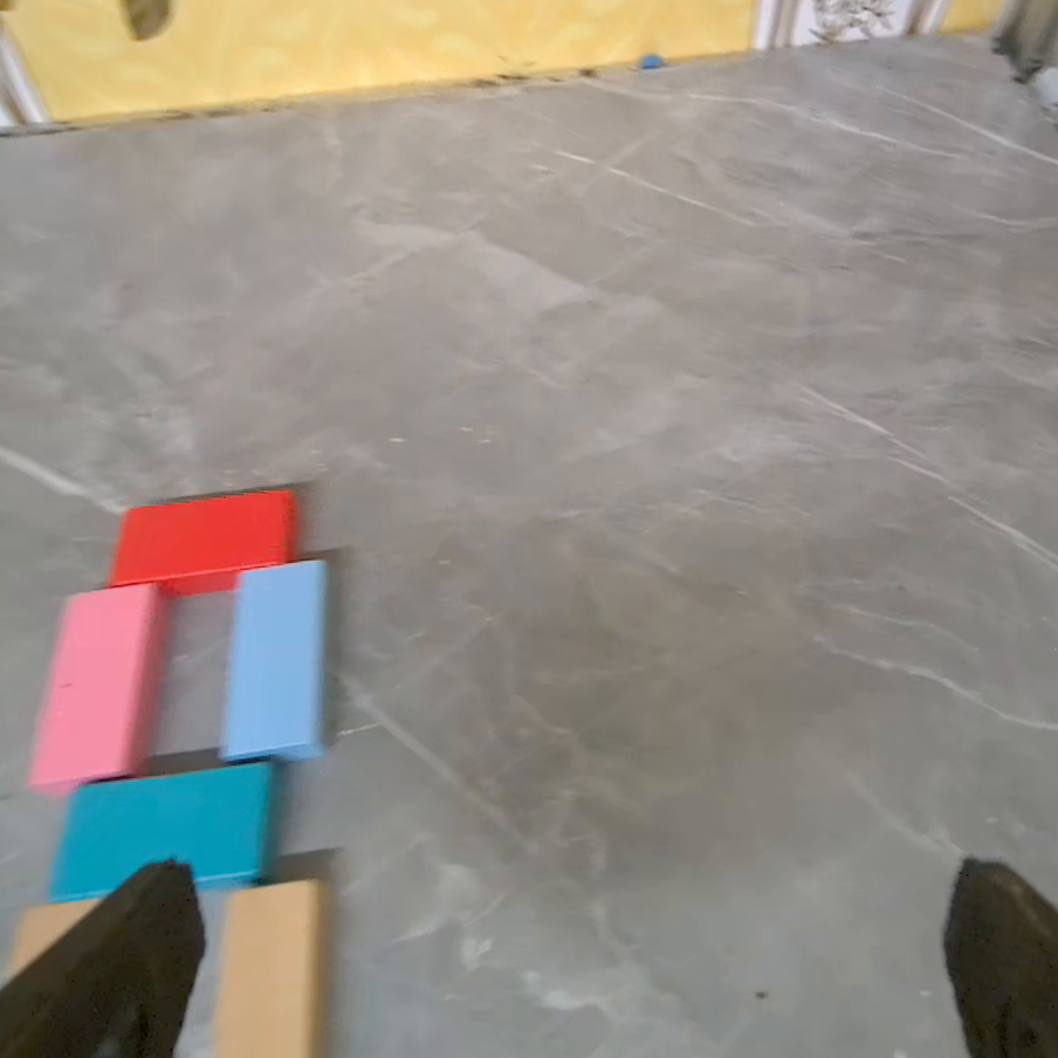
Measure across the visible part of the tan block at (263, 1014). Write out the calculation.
Real size ≈ 3.1 cm
Endpoints: (213, 1012), (326, 1017)
Size in the image = √((326 - 213)² + (1017 - 1012)²) = 113 px
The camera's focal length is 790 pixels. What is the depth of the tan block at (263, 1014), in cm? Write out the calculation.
Distance = focal length × real size / size in the image = 790 × 3.1 / 113 = 21.7 cm
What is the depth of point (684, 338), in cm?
35.7
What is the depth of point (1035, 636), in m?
0.276
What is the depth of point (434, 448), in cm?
32.9
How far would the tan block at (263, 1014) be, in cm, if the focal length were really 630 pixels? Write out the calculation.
Distance = focal length × real size / size in the image = 630 × 3.1 / 113 = 17.3 cm
